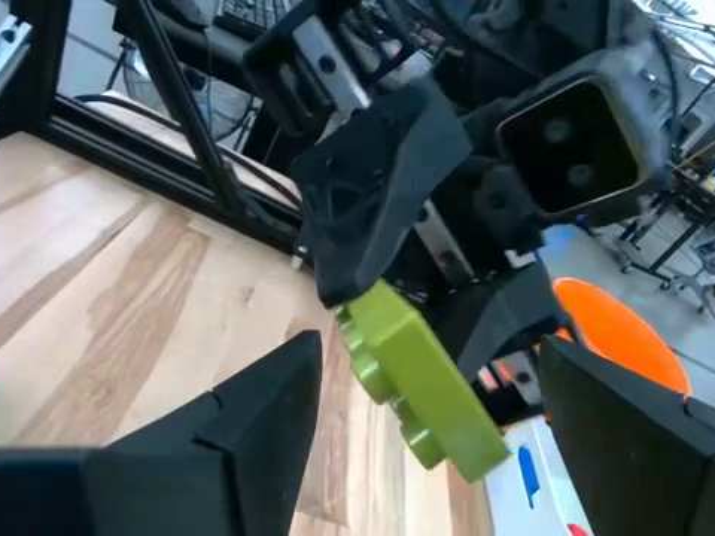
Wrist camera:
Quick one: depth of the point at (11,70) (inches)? approximately 18.1in
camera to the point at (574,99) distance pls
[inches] approximately 6.5in
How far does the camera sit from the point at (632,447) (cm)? approximately 7.0cm
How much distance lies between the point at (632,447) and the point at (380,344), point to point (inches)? approximately 1.7in
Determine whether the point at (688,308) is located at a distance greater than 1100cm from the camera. no
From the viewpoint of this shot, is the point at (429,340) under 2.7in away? no
